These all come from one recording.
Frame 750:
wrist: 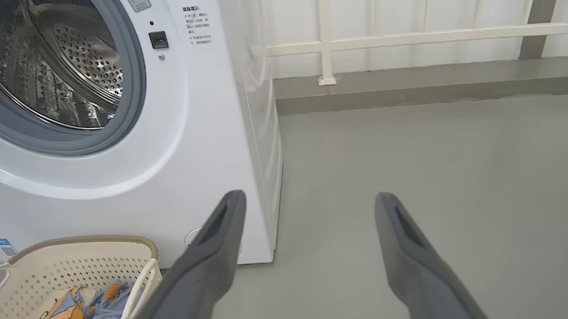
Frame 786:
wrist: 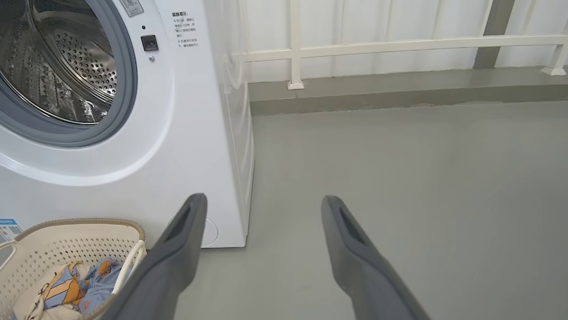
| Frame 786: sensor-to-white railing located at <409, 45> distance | 1190 millimeters |
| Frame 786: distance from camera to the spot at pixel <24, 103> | 495 millimeters |
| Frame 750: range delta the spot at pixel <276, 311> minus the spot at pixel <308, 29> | -626 millimeters |
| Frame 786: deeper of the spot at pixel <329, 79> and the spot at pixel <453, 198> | the spot at pixel <329, 79> |
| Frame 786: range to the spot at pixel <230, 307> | 541 millimeters |
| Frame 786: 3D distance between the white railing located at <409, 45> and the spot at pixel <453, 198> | 692 millimeters |
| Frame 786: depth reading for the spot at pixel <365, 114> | 1210 millimeters |
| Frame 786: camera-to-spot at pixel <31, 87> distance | 516 millimeters |
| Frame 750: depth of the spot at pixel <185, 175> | 533 millimeters |
